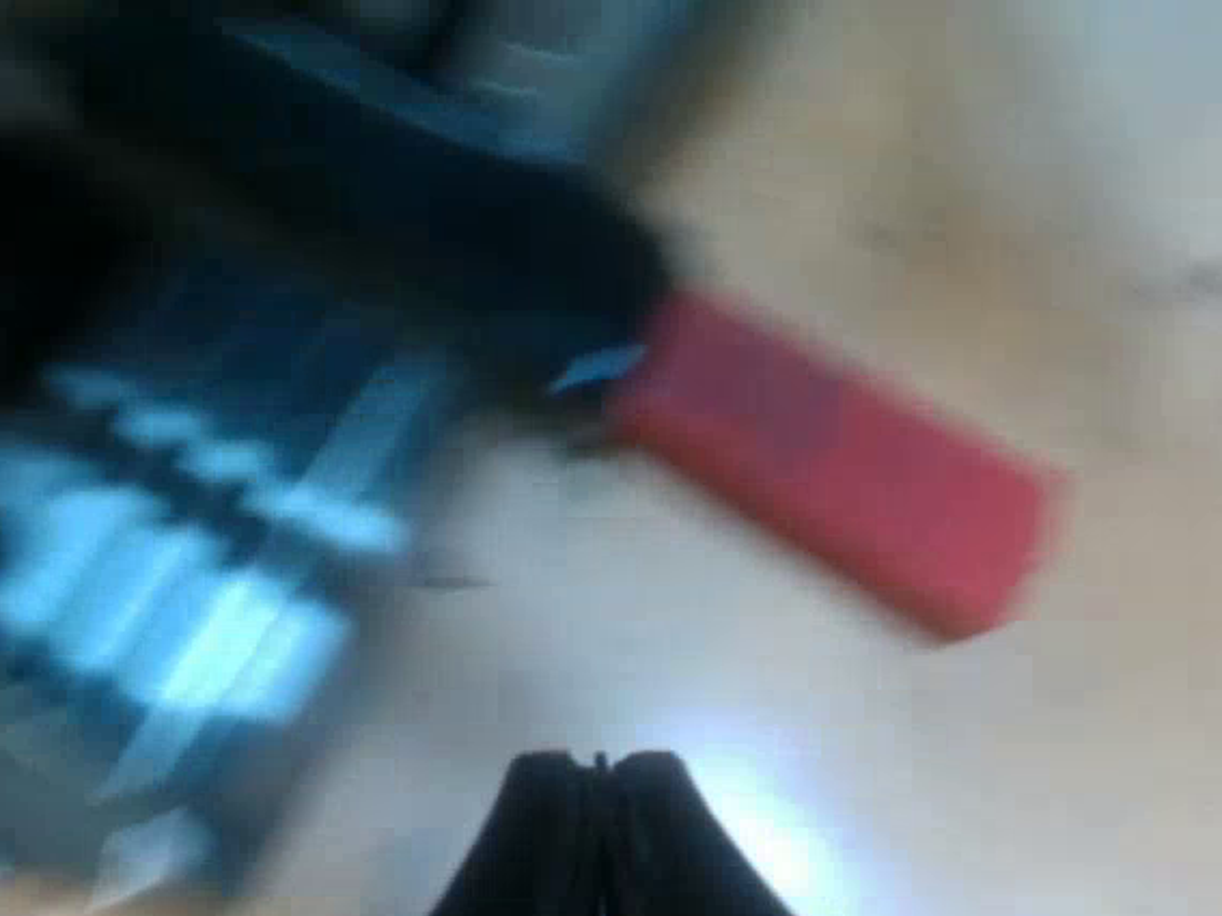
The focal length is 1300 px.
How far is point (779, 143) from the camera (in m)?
0.380
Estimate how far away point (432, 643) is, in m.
0.339
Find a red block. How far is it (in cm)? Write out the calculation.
Location: (899, 496)
Edges: (645, 361), (1028, 573)
Span in pixels = √((1028 - 645)² + (573 - 361)²) = 438 px
Physical span ≈ 5.0 cm
Distance = focal length · physical span / span in pixels = 1300 · 5.0 / 438 = 14.8 cm
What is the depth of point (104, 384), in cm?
29.4
